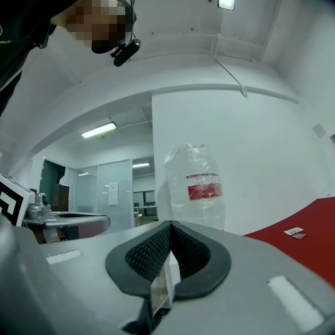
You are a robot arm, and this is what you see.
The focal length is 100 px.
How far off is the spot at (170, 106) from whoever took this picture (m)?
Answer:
0.856 meters or so.
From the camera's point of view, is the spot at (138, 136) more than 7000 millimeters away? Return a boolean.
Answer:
false
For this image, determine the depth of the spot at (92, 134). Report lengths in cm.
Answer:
Maybe 248.0 centimeters.
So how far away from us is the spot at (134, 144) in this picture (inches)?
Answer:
Approximately 112.5 inches.
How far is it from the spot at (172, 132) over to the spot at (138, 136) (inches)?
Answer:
Around 94.1 inches, point to point.
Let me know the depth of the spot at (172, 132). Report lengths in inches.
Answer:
Close to 30.4 inches.
